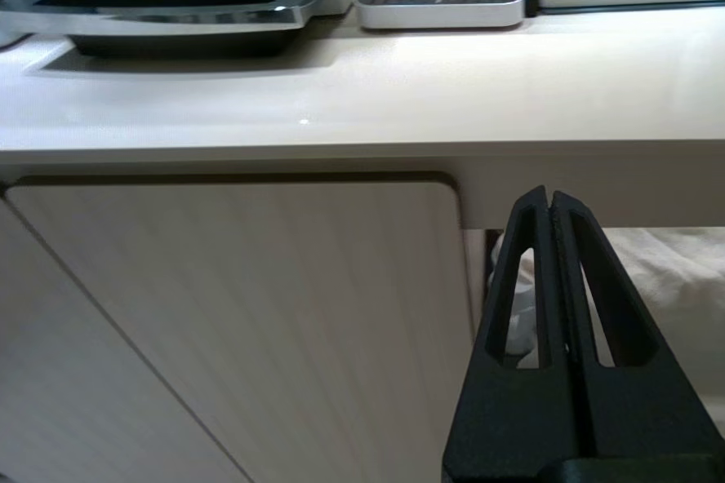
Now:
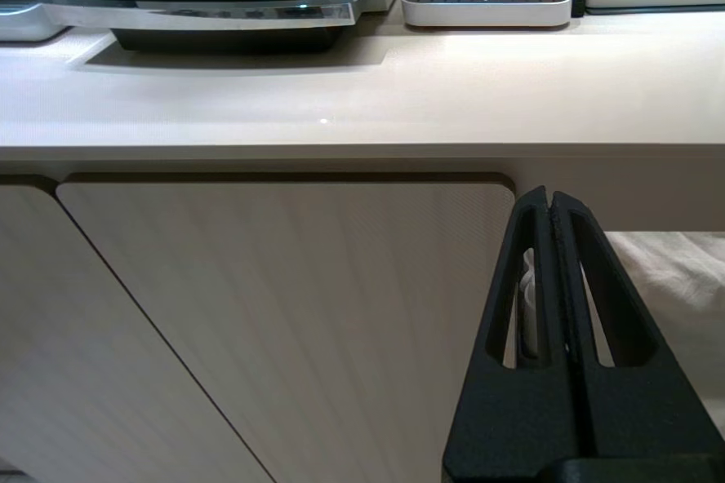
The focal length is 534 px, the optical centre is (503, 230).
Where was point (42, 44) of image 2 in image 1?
[1, 51]
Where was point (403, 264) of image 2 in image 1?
[355, 263]
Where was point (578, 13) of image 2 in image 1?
[531, 13]
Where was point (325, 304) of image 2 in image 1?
[282, 304]
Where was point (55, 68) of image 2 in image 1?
[11, 74]
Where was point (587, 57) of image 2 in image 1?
[536, 57]
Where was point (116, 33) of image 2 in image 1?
[73, 39]
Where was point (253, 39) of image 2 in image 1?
[208, 44]
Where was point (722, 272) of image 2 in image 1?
[686, 269]
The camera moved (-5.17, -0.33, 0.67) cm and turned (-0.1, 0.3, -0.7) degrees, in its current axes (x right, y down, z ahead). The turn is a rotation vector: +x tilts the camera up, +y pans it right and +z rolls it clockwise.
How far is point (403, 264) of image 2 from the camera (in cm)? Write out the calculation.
Match in image 1: (355, 263)
Lens distortion: small
Corrected for the turn = (355, 263) rotated by (0.1, -0.3, 0.7) degrees = (352, 260)
Shift in x = 352 - 403 = -51 px
Pixels from centre = 352 - 503 = -151 px
Depth = (focal length · move right - pixels from centre · move ahead) / shift = (534 · (-5.17) - (-151) · 0.67) / (-51) = (-2760.78 - (-101.17)) / (-51) = -2659.61 / (-51) = 52.1 cm
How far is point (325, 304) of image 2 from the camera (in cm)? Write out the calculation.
Match in image 1: (282, 304)
Lens distortion: small
Corrected for the turn = (282, 304) rotated by (0.1, -0.3, 0.7) degrees = (278, 300)
Shift in x = 278 - 325 = -47 px
Pixels from centre = 278 - 503 = -225 px
Depth = (focal length · move right - pixels from centre · move ahead) / shift = (534 · (-5.17) - (-225) · 0.67) / (-47) = (-2760.78 - (-150.75)) / (-47) = -2610.03 / (-47) = 55.5 cm
